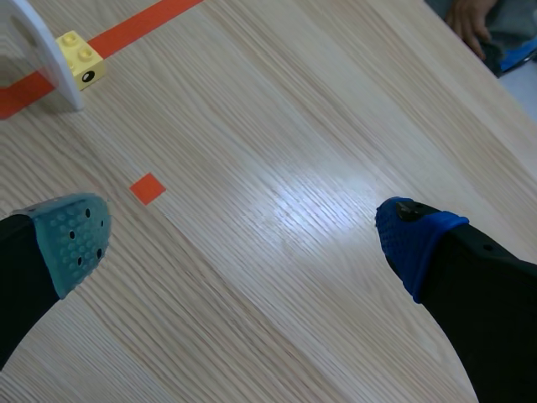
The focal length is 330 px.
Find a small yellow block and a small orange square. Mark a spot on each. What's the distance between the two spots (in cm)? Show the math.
Small yellow block: at (85, 62), depth ≈ 24.3 cm
Small orange square: at (148, 188), depth ≈ 25.6 cm
Offset across the image ≈ 10.4 cm
Depth offset = 25.6 - 24.3 = 1.3 cm
Distance = √(offset across the image² + depth offset²) = √(10.4² + 1.3²) = 10.5 cm
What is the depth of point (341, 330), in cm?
27.6
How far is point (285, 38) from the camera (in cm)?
32.7
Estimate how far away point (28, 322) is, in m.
0.082
